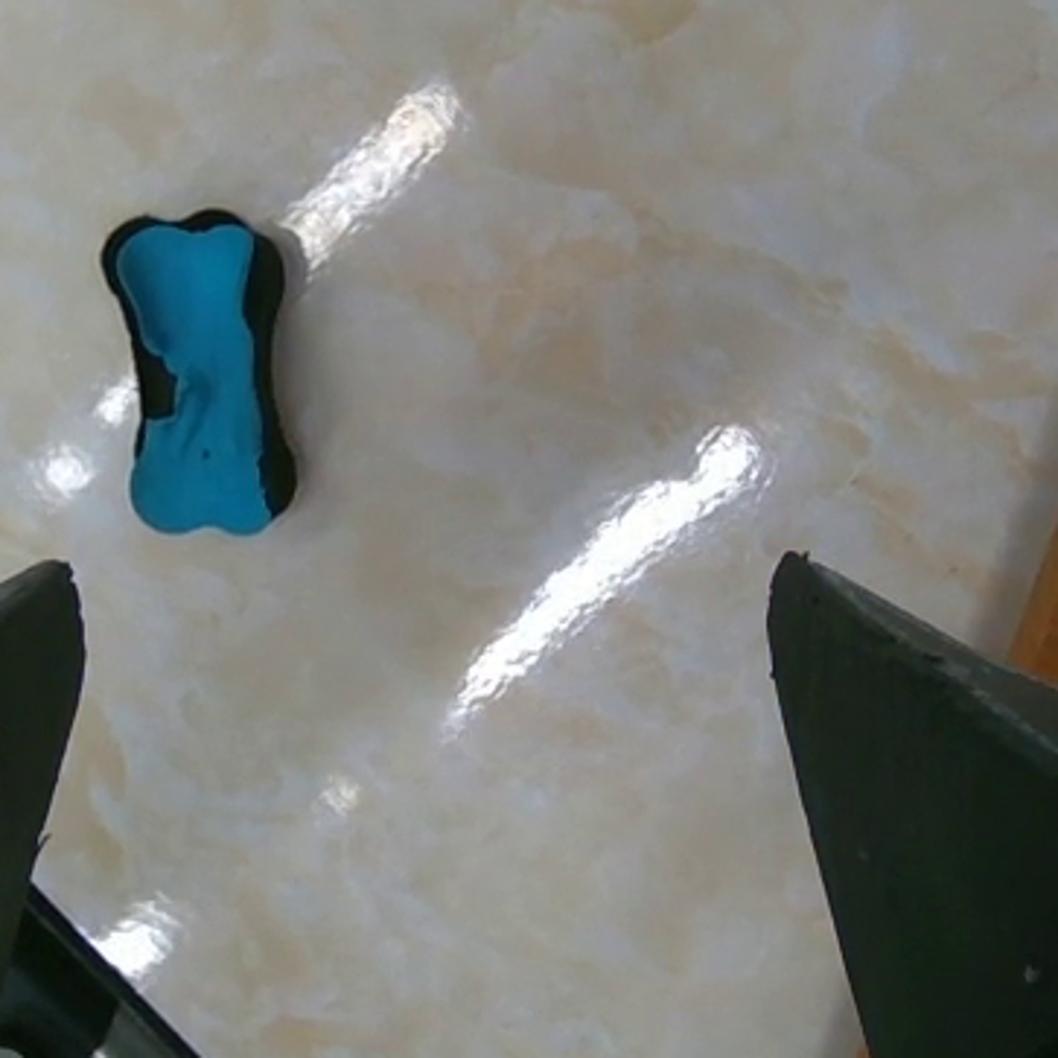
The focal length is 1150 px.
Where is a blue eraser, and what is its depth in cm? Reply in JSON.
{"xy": [196, 284], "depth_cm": 26.2}
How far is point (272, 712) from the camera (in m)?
0.303
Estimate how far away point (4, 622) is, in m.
0.122
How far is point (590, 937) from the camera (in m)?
0.306
